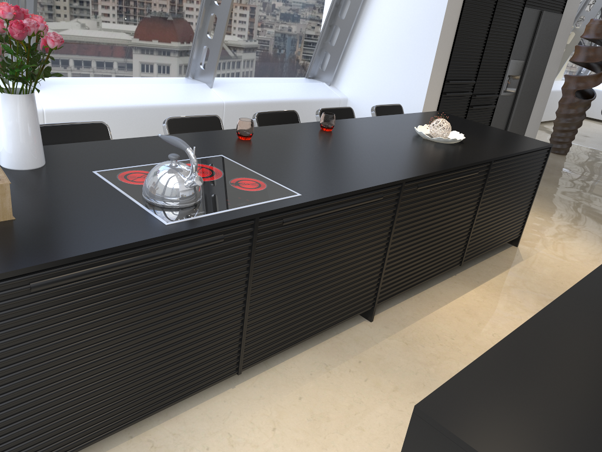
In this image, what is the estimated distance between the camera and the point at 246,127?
278cm

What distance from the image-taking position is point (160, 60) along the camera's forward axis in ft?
15.2

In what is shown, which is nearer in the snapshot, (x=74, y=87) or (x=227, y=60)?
(x=74, y=87)

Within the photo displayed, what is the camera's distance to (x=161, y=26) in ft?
14.5

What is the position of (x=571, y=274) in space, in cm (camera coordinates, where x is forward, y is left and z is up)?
(387, -201, -36)

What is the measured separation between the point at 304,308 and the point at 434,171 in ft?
3.37

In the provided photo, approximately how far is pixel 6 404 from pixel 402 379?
1.69 m

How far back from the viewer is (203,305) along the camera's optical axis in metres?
1.94

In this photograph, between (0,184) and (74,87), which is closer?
(0,184)

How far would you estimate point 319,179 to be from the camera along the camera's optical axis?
2.40m

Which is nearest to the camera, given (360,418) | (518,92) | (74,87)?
(360,418)

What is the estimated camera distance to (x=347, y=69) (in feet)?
18.7

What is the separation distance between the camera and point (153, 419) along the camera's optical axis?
82.1 inches

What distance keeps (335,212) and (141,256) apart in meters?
0.94

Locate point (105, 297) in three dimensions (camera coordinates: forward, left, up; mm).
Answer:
(1628, 610, -223)

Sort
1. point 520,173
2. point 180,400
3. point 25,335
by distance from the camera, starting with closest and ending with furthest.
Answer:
point 25,335 < point 180,400 < point 520,173

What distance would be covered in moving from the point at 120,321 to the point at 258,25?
4059 mm

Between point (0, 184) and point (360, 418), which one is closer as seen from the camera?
point (0, 184)

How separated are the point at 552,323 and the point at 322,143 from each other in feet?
5.76

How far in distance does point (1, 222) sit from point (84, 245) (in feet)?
0.97

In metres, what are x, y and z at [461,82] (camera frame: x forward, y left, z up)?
(5.33, -1.64, 1.46)

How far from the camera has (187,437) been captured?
6.65 ft

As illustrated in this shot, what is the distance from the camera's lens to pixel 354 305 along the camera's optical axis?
2731 mm
